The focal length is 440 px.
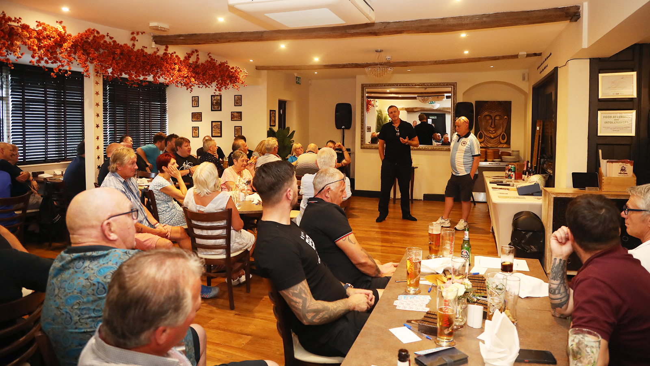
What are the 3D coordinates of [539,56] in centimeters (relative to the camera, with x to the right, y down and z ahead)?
(405, -238, 826)

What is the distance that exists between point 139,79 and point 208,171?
4.16 m

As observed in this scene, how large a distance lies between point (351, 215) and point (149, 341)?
7429 mm

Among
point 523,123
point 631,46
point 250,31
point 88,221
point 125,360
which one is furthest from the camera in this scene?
point 523,123

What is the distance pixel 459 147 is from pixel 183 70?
496 cm

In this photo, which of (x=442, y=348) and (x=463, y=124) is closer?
(x=442, y=348)

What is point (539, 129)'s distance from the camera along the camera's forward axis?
27.6 ft

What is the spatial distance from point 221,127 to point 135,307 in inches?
394

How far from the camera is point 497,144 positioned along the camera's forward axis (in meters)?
10.8

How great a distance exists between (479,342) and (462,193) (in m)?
5.78

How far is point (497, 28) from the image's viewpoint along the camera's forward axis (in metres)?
6.27

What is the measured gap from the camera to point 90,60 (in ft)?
20.3

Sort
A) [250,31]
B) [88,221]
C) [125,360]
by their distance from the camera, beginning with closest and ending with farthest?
[125,360] < [88,221] < [250,31]

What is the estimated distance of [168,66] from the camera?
7.36 metres

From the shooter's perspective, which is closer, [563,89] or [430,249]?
[430,249]

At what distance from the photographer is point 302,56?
346 inches

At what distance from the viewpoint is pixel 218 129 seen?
10.9m

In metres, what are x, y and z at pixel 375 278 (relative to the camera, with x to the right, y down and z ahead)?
(0.35, 0.66, 3.01)

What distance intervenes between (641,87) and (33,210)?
324 inches

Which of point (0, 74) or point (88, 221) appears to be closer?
point (88, 221)

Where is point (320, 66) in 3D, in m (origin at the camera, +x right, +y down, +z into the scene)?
(-0.11, -2.64, 9.92)

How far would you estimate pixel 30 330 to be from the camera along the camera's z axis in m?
2.21

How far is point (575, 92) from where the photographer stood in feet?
18.2
